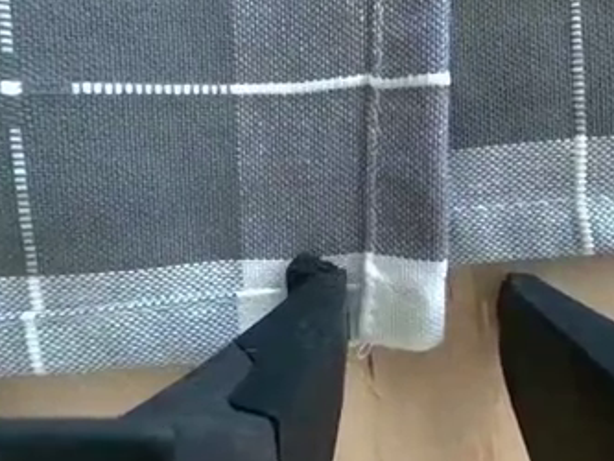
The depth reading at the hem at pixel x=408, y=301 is 4.2 inches.
